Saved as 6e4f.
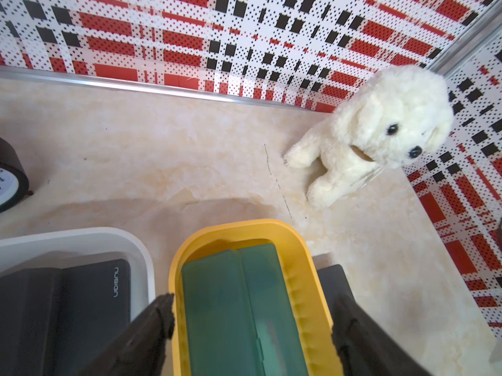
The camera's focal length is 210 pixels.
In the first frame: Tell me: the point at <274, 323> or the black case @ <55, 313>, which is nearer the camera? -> the black case @ <55, 313>
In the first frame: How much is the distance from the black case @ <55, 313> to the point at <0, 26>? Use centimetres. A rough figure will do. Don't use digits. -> forty centimetres
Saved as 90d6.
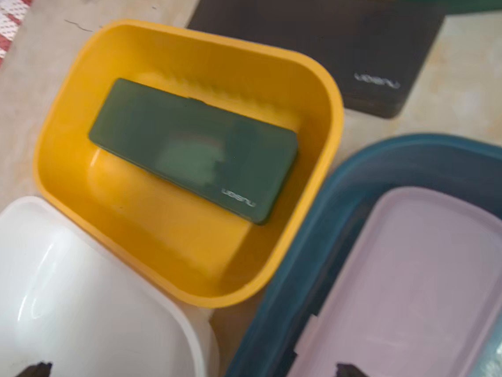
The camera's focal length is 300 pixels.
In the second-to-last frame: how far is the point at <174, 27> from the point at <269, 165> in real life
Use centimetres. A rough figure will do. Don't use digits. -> twenty-seven centimetres
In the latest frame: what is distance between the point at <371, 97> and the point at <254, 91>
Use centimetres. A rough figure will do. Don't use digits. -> eight centimetres
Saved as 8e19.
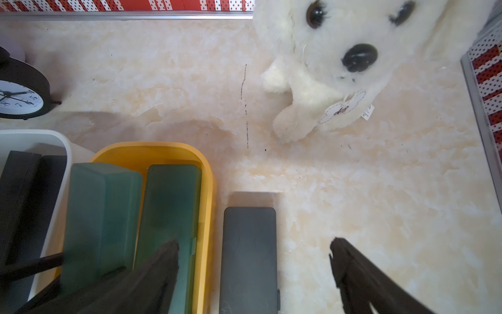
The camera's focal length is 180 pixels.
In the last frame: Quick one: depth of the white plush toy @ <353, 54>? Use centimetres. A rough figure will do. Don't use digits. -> eleven centimetres
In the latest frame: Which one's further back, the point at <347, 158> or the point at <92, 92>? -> the point at <92, 92>
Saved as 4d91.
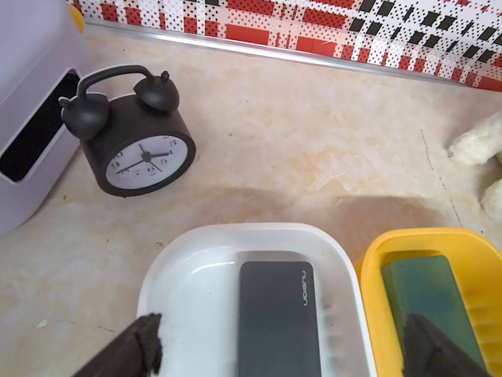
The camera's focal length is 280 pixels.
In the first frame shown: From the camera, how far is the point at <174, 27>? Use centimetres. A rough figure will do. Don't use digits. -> thirty-five centimetres
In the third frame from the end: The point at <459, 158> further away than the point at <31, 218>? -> no
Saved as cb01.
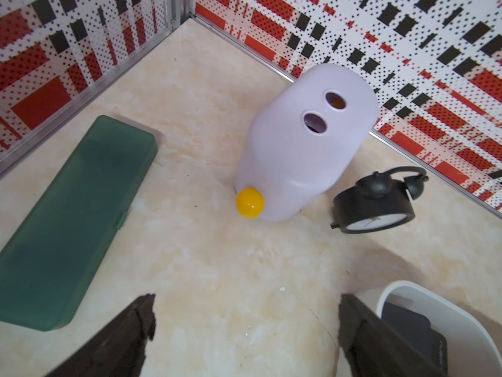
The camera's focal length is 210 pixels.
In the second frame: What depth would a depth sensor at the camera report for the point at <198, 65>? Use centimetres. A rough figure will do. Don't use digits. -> twenty-six centimetres
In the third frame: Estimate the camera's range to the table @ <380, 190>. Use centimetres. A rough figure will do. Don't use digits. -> twenty-five centimetres
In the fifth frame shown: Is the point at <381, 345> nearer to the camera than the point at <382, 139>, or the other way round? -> the point at <381, 345>
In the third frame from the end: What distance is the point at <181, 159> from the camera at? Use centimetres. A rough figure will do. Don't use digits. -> twenty-four centimetres
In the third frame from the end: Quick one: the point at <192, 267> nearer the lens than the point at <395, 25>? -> no
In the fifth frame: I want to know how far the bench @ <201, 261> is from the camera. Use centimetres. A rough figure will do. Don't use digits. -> twenty-four centimetres
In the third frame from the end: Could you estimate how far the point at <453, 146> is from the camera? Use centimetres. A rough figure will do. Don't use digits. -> twenty-six centimetres
